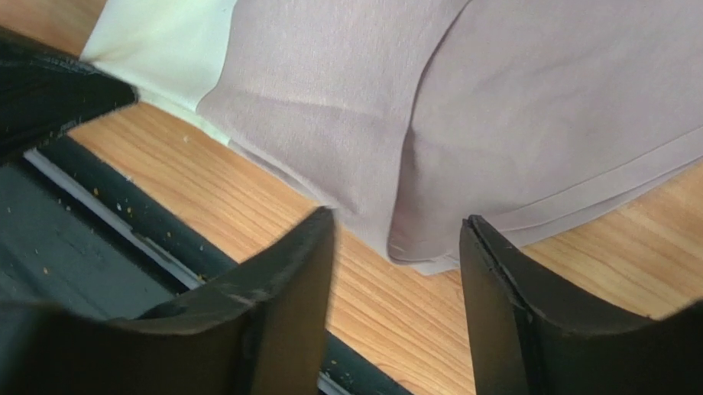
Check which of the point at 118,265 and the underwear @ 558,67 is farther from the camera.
the point at 118,265
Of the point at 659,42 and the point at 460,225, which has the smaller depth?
the point at 659,42
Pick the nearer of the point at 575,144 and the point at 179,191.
the point at 575,144
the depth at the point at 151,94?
239 mm
